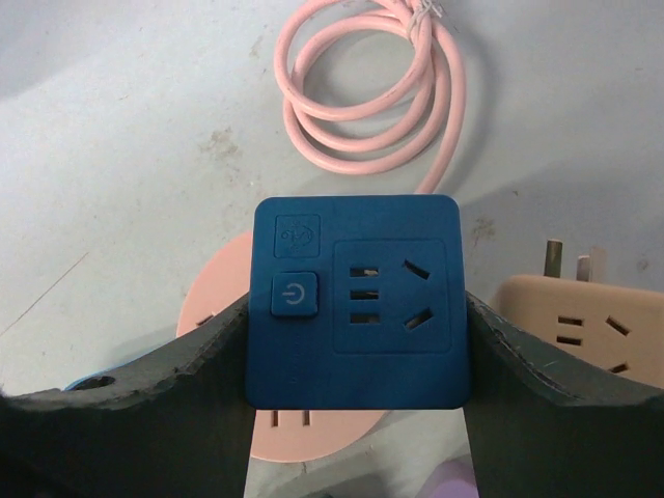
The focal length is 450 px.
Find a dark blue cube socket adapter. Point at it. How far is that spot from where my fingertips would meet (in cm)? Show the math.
Where the fingertips would meet: pixel (358, 303), depth ≈ 14.9 cm
Dark blue cube socket adapter: pixel (358, 339), depth ≈ 11.6 cm
Ahead = object depth - fingertip depth = 11.6 - 14.9 = -3.3 cm
Right of the fingertips ≈ 0.0 cm
Down from the fingertips ≈ 0.5 cm
Distance = √(ahead² + right² + down²) = √((-3.3)² + 0.0² + 0.5²) = 3.3 cm
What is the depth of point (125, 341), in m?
0.23
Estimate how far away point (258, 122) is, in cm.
24.9
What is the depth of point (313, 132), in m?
0.23
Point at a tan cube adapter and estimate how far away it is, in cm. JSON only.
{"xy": [611, 324], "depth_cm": 14.3}
